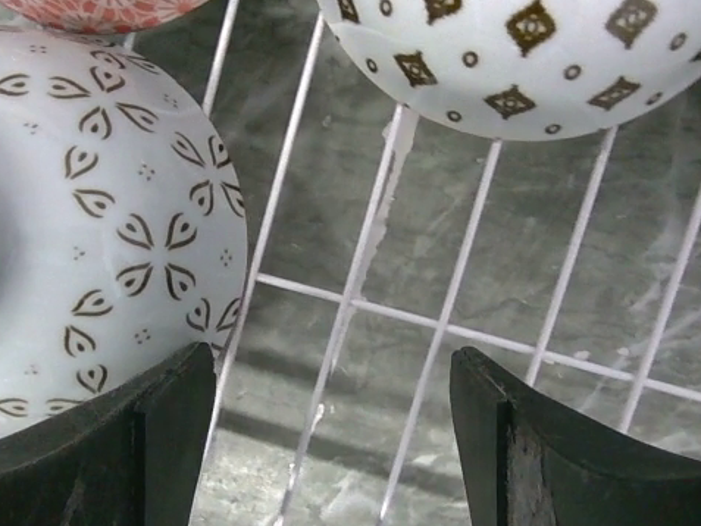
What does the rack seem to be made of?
White-coated metal wire
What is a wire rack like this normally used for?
It holds washed dishes while they drain and dry.
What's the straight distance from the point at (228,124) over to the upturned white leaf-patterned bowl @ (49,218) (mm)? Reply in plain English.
Best guess: 98 millimetres.
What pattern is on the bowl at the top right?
Brown diamonds and small circles
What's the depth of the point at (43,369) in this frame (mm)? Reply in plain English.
Somewhere near 121 millimetres.
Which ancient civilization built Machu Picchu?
Machu Picchu was built by the Inca.
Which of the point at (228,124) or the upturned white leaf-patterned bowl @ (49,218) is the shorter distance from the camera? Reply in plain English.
The upturned white leaf-patterned bowl @ (49,218) is closer to the camera.
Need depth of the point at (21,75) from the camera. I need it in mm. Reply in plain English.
Depth: 123 millimetres.
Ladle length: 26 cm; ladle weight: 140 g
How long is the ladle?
26 cm
